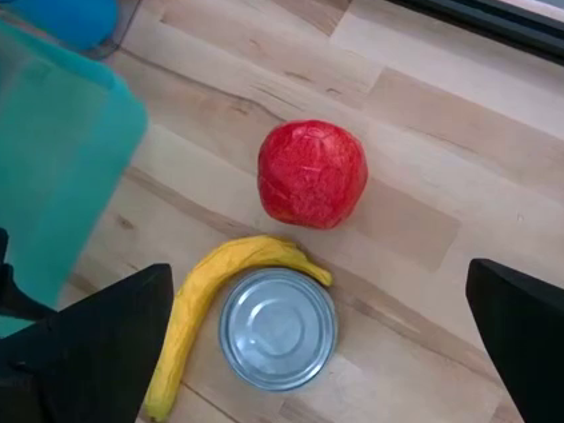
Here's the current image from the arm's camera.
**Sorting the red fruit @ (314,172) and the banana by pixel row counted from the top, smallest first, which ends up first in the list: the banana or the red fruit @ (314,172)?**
the red fruit

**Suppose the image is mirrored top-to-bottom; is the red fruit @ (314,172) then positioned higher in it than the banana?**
no

